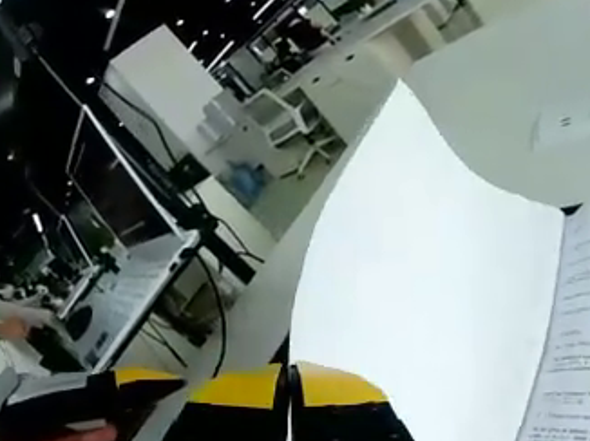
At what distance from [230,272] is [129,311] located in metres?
0.273

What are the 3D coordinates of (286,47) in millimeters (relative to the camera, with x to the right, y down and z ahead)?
(-98, -2349, 4825)

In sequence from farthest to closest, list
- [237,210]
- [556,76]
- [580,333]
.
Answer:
1. [237,210]
2. [556,76]
3. [580,333]

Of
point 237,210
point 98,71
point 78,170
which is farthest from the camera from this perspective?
point 98,71

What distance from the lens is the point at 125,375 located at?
0.227 metres

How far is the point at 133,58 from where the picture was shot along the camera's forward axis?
411.6 cm

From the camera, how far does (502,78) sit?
1.714ft

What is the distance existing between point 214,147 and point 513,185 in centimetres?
422.9

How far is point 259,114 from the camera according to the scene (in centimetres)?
334.0

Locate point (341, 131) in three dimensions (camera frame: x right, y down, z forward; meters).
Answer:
(0.371, -0.711, 2.970)

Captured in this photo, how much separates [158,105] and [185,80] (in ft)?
1.715

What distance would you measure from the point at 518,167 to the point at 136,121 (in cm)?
475.5

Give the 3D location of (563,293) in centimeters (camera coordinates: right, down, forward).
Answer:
(17.8, 5.1, 20.4)

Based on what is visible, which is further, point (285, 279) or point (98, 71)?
point (98, 71)

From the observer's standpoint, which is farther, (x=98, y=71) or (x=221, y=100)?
(x=98, y=71)

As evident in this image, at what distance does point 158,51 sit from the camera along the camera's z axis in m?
4.291

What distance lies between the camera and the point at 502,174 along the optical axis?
36.4 centimetres

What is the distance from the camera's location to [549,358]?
7.14 inches

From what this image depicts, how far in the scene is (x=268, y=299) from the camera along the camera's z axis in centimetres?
53.1

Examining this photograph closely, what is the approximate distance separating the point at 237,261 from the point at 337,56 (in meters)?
2.279

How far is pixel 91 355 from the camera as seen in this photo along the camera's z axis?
468mm

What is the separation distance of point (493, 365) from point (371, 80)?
8.271 ft

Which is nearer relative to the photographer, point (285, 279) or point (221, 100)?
point (285, 279)
